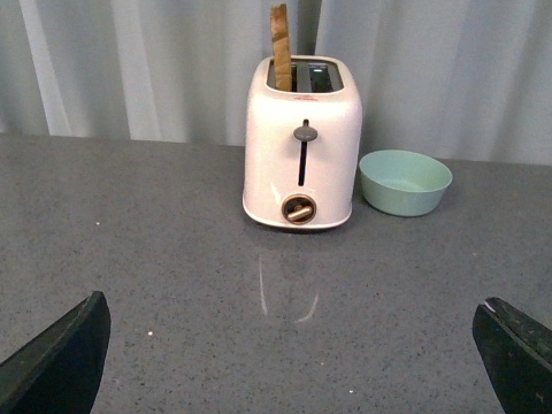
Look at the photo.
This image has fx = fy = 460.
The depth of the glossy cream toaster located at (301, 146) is 0.48 m.
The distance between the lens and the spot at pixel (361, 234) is 0.57 m.
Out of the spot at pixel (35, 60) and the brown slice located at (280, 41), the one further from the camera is the spot at pixel (35, 60).
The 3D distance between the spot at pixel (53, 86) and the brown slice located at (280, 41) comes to 0.42 m.
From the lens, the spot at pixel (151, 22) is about 0.66 m away.
